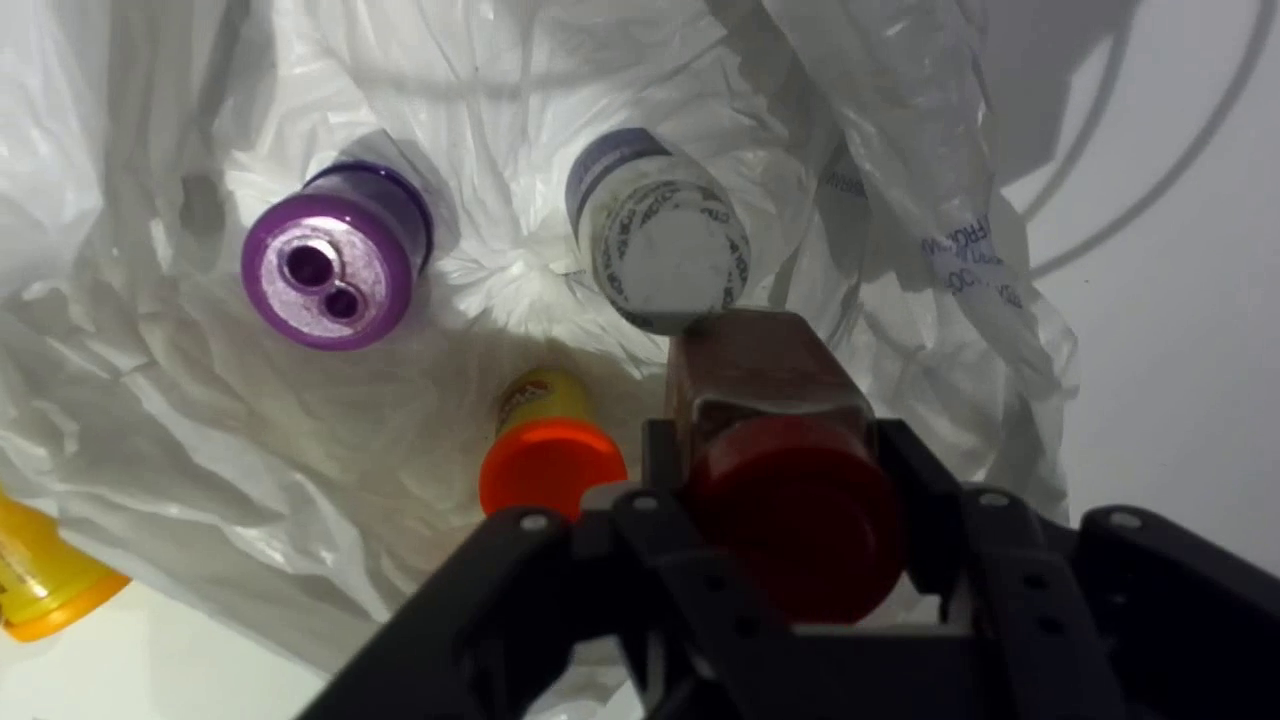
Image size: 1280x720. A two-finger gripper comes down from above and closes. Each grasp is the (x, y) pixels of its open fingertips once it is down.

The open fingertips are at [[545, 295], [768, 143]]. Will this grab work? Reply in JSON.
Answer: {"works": true}

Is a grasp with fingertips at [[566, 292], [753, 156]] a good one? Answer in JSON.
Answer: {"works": true}

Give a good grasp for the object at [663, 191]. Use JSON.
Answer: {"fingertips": [[559, 273], [752, 176]]}

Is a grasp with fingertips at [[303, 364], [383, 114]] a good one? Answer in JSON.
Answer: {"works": false, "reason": "blocked"}

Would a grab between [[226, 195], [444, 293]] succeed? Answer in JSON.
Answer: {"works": true}

